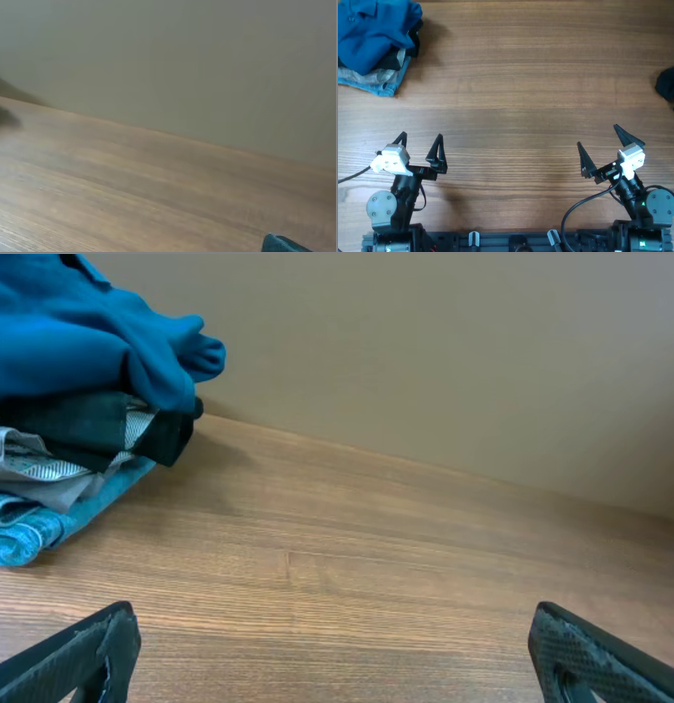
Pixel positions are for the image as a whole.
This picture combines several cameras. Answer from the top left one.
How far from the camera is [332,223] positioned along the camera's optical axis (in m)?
0.452

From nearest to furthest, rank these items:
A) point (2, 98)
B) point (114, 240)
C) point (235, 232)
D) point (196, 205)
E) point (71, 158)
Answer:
1. point (114, 240)
2. point (235, 232)
3. point (196, 205)
4. point (71, 158)
5. point (2, 98)

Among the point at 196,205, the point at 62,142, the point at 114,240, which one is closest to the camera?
the point at 114,240

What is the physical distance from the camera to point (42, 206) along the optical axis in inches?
15.50

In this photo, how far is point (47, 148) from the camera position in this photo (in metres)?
0.534

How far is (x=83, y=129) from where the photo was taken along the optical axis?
24.45 inches

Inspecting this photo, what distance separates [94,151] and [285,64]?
1.113ft

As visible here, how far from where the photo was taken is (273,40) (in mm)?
549

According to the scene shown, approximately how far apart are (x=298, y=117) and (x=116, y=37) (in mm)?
348

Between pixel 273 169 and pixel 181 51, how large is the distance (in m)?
0.251

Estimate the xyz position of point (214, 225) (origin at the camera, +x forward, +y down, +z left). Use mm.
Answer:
(414, 122, -56)

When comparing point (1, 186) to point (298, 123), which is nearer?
point (1, 186)

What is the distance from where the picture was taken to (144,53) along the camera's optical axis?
0.613 m

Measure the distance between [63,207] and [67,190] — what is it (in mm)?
37

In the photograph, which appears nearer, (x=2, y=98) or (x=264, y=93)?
(x=264, y=93)

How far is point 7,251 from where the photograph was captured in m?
0.318

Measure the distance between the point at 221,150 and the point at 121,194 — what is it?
231mm

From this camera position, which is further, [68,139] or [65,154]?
[68,139]

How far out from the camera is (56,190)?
1.410 feet

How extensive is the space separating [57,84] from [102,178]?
30.9cm

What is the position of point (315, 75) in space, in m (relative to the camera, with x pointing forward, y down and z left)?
(0.551, -0.077, -0.224)

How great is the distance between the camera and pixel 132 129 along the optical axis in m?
0.648

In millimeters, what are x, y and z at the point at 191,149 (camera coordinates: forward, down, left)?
(603, 42, -38)
